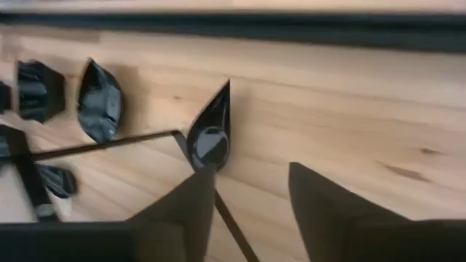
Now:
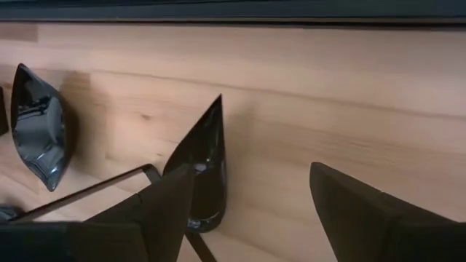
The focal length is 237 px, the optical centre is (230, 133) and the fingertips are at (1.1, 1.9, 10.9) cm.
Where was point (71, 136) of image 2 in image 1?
[121, 111]
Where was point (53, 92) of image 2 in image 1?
[113, 79]
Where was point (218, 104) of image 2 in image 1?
[227, 87]
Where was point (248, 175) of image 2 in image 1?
[246, 135]
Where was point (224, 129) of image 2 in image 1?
[230, 104]
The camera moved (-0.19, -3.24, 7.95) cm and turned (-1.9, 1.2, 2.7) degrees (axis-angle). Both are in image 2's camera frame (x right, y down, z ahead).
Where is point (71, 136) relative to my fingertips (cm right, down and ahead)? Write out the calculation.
Same point in image 1: (121, 111)
Lens distortion: small
With the camera's turn undone = (121, 111) rotated by (1.9, -1.2, -2.7) degrees = (113, 108)
Parallax in x = 113 - 71 = 42 px
Pixels from centre = 113 - 230 = -117 px
Depth = (focal length * move right - pixels from centre * move ahead) / parallax = (237 * (-0.19) - (-117) * 7.95) / 42 = (-45.03 - (-930.15)) / 42 = 885.12 / 42 = 21.1 cm
Right of the camera = (x - centre x) * depth / focal length = (71 - 230) * 21.1 / 237 = -14.2 cm
Down from the camera = (y - centre y) * depth / focal length = (136 - 133) * 21.1 / 237 = 0.3 cm
Offset = (right, down, depth) - fingertips = (-14.2, 0.3, 21.1) - (1.1, 1.9, 10.9) = (-15.3, -1.6, 10.2) cm
Would the fingertips close on that exact spot? no
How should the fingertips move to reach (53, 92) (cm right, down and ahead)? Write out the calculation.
Same point in image 1: (113, 79)
Lens distortion: small
With the camera's turn undone = (113, 79) rotated by (1.9, -1.2, -2.7) degrees = (103, 76)
Parallax in x = 103 - 53 = 50 px
Pixels from centre = 103 - 230 = -127 px
Depth = (focal length * move right - pixels from centre * move ahead) / parallax = (237 * (-0.19) - (-127) * 7.95) / 50 = (-45.03 - (-1009.65)) / 50 = 964.62 / 50 = 19.3 cm
Right of the camera: about -14.6 cm
Down from the camera: about -3.3 cm
Offset = (right, down, depth) - fingertips = (-14.6, -3.3, 19.3) - (1.1, 1.9, 10.9) = (-15.7, -5.2, 8.4) cm
Would the fingertips close on that exact spot? no
